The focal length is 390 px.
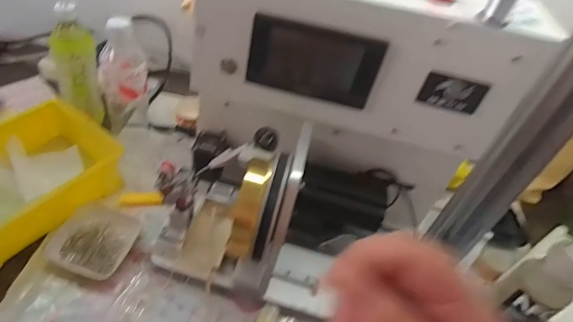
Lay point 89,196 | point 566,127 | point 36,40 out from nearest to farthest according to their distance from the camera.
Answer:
point 566,127 → point 89,196 → point 36,40

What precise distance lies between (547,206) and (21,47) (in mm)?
1032

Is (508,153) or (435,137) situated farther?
(435,137)

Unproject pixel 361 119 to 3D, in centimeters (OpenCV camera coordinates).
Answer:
(8.1, -4.8, 45.4)

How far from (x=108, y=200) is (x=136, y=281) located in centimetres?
13.3

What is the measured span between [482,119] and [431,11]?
0.412 feet

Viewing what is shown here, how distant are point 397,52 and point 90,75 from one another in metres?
0.459

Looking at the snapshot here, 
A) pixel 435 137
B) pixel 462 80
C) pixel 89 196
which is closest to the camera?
pixel 462 80

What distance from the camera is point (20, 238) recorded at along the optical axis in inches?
18.05

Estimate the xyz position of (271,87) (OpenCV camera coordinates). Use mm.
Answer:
(-19, -85, 449)

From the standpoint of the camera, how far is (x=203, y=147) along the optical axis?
0.536 metres

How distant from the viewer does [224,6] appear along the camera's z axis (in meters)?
0.397

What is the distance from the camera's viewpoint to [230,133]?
56.1cm

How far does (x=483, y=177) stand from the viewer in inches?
15.03

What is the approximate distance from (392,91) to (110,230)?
0.397 meters

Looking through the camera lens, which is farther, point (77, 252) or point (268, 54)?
point (77, 252)

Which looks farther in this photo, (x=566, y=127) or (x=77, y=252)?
(x=77, y=252)

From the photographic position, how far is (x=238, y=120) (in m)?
0.541

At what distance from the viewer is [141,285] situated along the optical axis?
48.5cm

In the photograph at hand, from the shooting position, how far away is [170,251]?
1.663 feet

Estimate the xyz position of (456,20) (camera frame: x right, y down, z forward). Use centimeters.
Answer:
(15.3, -12.9, 37.4)

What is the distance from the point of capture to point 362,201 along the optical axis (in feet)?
1.659

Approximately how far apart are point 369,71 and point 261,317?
31.2cm
